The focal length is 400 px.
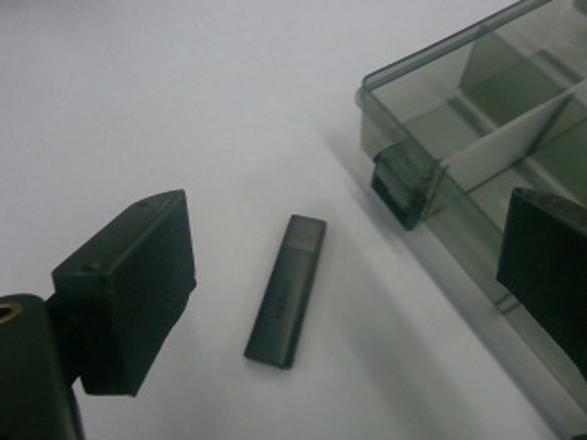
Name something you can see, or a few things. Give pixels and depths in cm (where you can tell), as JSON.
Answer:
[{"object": "small dark flat stick", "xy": [287, 290], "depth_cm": 15.4}, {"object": "black latch", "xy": [402, 180], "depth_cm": 14.8}, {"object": "smoky clear compartment box", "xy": [430, 63]}]

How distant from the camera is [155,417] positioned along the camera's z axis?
0.145m

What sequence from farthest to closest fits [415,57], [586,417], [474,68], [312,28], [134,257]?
[312,28], [474,68], [415,57], [586,417], [134,257]

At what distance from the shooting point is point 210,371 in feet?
0.493

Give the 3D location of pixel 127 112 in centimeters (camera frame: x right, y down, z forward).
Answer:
(-8.6, -5.6, 21.3)

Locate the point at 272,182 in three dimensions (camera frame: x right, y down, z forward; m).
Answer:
(-0.009, -0.017, 0.186)

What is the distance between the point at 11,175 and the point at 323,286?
162 mm

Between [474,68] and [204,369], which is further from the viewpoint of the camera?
[474,68]

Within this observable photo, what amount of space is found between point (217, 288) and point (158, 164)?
0.236ft

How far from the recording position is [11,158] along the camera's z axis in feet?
0.675

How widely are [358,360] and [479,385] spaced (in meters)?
0.044

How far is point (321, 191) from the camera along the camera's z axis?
0.596ft

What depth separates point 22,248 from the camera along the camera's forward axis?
18.2cm

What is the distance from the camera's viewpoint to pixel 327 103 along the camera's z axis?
8.06 inches

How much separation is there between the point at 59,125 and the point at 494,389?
0.235 metres

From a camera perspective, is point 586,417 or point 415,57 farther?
point 415,57

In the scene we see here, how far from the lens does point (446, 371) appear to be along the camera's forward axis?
14.2cm

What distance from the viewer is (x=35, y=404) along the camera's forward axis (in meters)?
0.052
